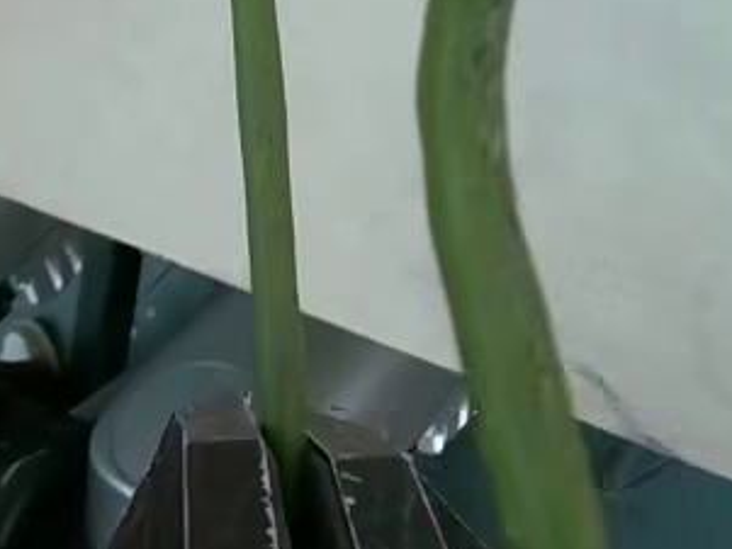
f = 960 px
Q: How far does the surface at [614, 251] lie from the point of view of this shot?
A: 6.8 inches
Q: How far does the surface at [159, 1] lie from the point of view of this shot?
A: 8.3 inches
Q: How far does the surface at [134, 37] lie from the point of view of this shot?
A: 8.4 inches
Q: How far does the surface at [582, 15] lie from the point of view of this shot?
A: 6.8 inches
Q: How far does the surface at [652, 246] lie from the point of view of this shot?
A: 6.7 inches
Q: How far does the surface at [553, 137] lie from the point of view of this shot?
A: 6.9 inches
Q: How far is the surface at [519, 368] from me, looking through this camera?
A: 2.5 inches
